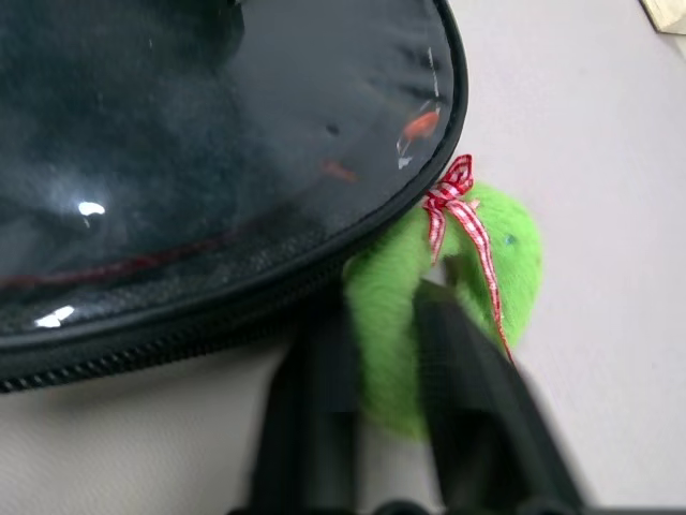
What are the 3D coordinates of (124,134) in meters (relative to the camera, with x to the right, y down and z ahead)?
(-0.040, -0.023, 0.078)

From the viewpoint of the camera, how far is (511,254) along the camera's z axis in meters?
0.103

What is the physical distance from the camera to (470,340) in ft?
0.230

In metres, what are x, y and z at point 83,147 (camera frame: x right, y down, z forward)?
(-0.046, -0.020, 0.075)

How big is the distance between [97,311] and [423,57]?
3.85 inches

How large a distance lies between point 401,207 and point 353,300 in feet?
0.073

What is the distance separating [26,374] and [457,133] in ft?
0.325

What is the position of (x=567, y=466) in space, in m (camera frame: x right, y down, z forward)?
(0.035, 0.032, 0.063)

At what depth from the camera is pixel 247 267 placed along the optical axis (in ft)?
0.225

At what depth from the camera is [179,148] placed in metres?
0.080

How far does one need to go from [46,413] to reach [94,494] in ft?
0.055

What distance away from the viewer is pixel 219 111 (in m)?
0.085

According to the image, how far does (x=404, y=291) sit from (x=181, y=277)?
0.040 metres

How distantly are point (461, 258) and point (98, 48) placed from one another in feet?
0.296

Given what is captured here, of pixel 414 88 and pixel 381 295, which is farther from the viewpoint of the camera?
pixel 414 88

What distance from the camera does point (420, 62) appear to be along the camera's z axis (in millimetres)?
110

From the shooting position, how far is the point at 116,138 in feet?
0.254

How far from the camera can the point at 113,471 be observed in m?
0.076

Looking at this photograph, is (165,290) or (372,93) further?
(372,93)

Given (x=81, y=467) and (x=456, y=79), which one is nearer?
(x=81, y=467)

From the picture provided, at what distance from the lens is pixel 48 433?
0.075 m
